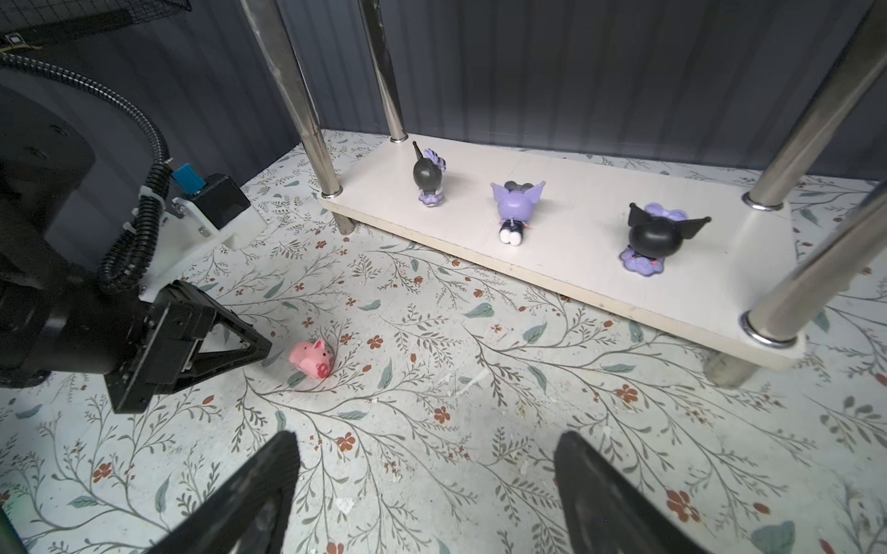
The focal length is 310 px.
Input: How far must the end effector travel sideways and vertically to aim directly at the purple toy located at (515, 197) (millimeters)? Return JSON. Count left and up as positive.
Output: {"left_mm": -92, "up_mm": 8}
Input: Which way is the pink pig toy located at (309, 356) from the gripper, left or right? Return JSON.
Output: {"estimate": "left"}
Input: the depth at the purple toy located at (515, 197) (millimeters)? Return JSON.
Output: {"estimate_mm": 310}
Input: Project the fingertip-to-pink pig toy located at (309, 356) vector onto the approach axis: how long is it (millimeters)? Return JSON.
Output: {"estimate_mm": 177}
